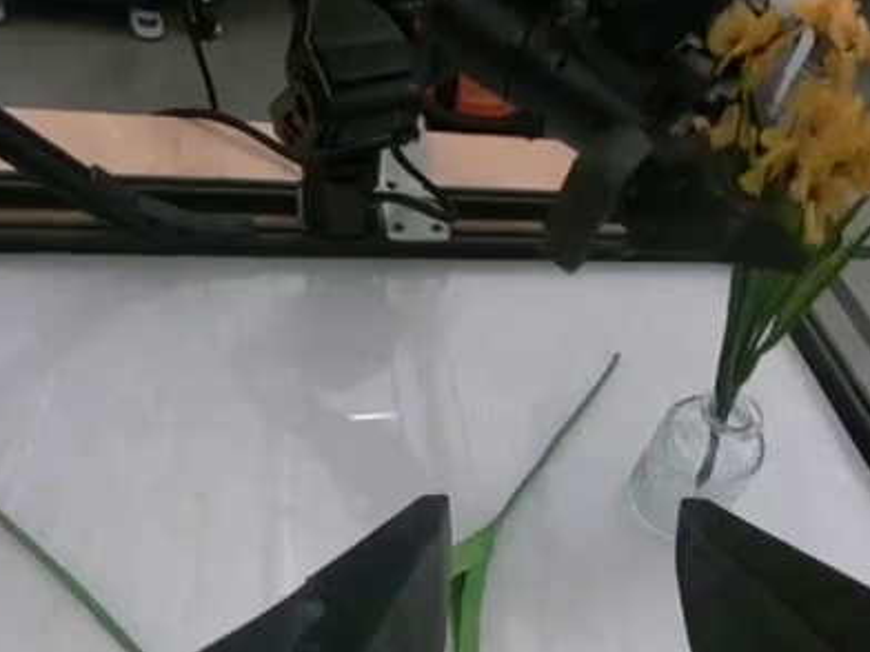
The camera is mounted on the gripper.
1. Give the along-axis distance from the fingertip plane to the green stem at (x=16, y=531).
220 mm
2. Say the move that gets the fingers lined up with the green stem at (x=16, y=531).
Left by 259 mm and down by 136 mm
